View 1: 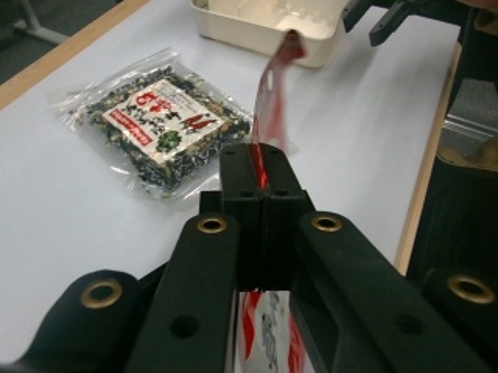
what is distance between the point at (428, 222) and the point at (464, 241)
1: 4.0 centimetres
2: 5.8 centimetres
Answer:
1
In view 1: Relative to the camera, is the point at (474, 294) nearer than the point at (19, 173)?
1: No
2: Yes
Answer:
2
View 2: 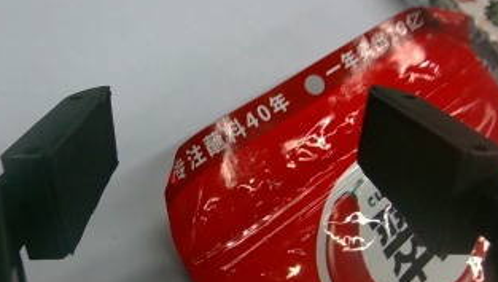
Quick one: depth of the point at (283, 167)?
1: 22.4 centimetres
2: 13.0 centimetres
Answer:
2
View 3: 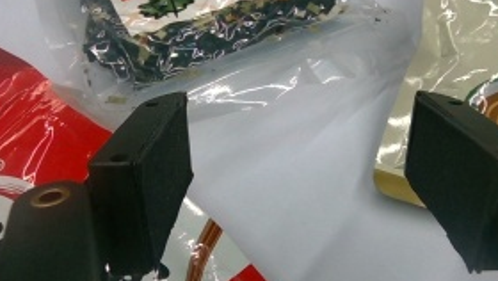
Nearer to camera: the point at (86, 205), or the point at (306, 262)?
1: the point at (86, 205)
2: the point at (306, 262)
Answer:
1
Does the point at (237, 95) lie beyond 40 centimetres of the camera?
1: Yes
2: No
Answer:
2
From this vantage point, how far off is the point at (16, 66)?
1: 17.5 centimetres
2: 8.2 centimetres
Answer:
1
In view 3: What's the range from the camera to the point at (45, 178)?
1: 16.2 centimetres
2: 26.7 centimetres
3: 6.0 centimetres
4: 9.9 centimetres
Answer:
1
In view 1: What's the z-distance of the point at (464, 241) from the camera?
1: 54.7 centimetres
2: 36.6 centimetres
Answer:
2
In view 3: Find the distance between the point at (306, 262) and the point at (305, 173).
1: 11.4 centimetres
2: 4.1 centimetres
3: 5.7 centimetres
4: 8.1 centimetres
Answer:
2
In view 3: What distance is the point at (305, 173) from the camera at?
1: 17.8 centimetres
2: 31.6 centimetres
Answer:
1
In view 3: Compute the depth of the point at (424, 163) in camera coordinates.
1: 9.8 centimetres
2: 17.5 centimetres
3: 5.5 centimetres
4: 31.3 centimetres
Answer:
1
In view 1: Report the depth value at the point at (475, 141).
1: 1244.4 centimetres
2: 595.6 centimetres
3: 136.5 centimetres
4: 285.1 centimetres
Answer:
3
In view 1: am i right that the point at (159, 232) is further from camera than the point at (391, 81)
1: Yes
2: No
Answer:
2
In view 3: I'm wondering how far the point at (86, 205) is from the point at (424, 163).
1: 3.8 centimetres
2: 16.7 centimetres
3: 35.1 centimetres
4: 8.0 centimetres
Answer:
4
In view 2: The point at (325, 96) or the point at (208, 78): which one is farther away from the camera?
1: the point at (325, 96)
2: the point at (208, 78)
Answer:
2
